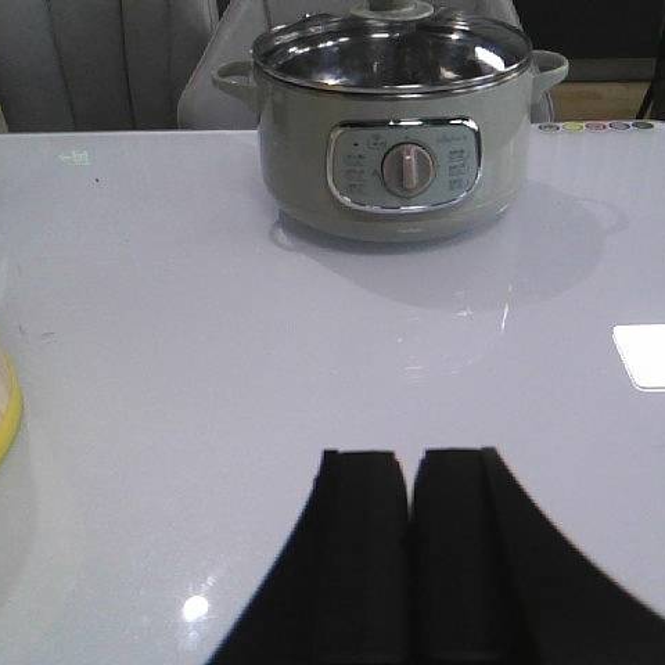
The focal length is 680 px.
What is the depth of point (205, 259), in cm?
58.4
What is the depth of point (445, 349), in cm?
47.2
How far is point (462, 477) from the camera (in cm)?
11.0
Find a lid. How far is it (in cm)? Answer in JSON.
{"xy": [482, 49], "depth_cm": 58.3}
